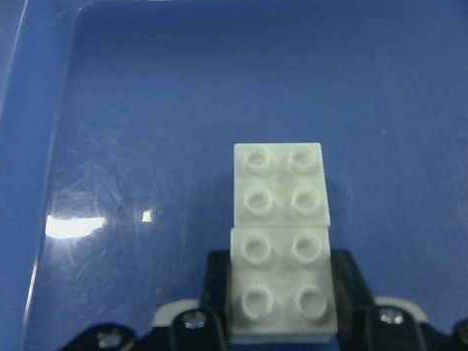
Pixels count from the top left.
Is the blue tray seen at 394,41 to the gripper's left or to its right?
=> right
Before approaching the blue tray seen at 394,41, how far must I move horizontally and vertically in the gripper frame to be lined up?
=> 6.2 cm to the right; 8.8 cm up
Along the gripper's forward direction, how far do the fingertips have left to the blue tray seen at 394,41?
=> roughly 7.6 cm
